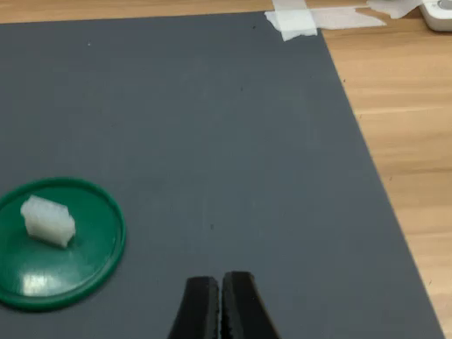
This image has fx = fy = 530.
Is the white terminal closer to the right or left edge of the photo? left
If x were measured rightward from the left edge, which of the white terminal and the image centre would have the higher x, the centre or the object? the centre
